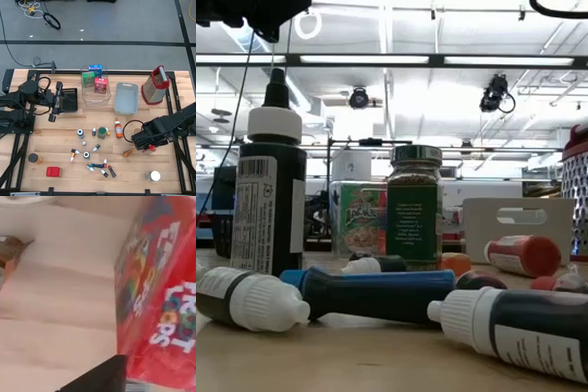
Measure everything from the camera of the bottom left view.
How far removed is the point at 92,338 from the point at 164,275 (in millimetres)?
161

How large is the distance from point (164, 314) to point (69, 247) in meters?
0.129

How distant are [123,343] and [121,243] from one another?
0.105 m

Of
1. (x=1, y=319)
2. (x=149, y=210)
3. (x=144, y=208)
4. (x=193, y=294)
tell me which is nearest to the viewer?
(x=193, y=294)

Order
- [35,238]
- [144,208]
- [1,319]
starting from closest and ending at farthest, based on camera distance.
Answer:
[144,208] < [35,238] < [1,319]

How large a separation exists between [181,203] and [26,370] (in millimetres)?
215

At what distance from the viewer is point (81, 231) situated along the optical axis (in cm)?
21.3

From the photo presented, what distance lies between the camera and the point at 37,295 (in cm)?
23.8

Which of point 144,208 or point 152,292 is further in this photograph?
point 144,208

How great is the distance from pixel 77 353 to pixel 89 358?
0.036ft

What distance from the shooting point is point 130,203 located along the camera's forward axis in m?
0.202

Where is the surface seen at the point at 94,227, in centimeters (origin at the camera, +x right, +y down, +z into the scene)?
(-0.1, -4.5, 21.1)

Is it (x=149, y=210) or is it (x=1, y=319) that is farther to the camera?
(x=1, y=319)

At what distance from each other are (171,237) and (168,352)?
0.142ft

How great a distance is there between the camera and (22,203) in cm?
10.0

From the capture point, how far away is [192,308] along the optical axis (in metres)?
0.100

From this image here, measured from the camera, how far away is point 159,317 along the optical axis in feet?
0.341

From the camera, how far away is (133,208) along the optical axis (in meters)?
0.202

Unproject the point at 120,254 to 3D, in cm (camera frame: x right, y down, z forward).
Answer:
(1.7, -2.8, 21.5)

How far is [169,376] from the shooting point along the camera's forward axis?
111 millimetres

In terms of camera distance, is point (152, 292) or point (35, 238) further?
point (35, 238)

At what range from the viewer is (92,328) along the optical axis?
0.814ft

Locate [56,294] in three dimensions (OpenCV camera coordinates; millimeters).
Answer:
(-30, 0, 236)
